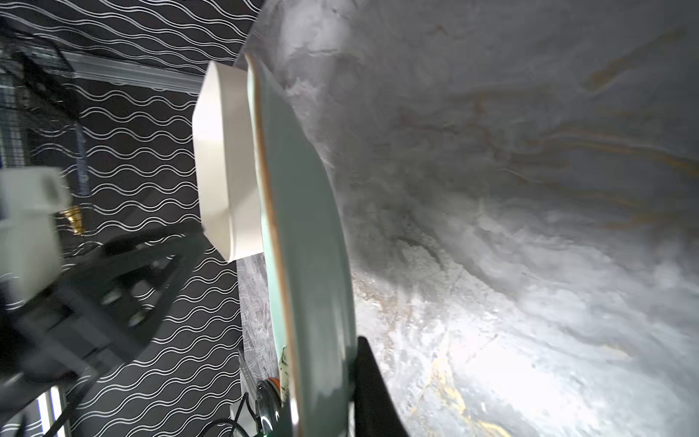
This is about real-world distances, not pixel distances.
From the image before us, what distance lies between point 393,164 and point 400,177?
0.01 metres

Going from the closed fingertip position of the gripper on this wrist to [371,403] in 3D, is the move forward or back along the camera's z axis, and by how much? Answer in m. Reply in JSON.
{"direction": "back", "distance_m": 0.032}

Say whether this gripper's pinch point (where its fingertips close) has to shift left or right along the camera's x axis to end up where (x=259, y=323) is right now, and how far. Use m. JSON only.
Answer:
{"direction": "left", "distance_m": 0.169}

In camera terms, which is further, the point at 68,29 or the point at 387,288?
the point at 68,29

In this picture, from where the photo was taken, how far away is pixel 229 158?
0.30 m

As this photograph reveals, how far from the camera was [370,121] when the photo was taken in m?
0.20

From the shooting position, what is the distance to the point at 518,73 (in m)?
0.12

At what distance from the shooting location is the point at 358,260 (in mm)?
227

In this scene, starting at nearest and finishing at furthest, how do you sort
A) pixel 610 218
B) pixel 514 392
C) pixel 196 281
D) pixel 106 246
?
pixel 610 218
pixel 514 392
pixel 106 246
pixel 196 281

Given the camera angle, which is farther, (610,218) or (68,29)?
(68,29)

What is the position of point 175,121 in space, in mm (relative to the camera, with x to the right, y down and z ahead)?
(-429, -224, 650)

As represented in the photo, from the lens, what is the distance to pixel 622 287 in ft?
0.31

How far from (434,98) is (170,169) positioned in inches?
27.74

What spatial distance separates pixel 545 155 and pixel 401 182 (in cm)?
8.3

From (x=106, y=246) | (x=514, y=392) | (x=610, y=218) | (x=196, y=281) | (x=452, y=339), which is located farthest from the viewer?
(x=196, y=281)

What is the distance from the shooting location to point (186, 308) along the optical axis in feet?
2.22

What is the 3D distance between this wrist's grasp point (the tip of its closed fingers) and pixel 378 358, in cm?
14.7

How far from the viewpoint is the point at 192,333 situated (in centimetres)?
68.6

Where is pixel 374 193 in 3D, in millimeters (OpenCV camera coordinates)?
(31, -14, 202)

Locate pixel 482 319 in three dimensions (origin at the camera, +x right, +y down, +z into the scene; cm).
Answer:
(8.3, 5.8, 13.9)

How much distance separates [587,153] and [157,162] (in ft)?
2.56

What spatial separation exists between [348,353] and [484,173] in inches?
4.45

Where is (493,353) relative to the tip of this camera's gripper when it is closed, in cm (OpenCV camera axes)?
(8.8, 2.3, 4.1)

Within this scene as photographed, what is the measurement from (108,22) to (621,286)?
28.57 inches

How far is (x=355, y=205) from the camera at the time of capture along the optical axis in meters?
0.22

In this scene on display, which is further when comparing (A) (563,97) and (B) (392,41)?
(B) (392,41)

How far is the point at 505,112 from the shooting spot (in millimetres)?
121
